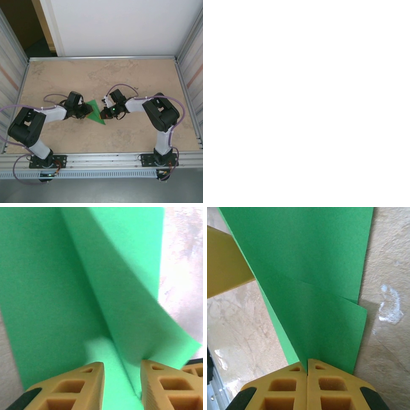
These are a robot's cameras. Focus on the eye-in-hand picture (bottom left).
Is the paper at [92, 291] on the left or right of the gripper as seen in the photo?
left
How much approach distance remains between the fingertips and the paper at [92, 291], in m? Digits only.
0.016
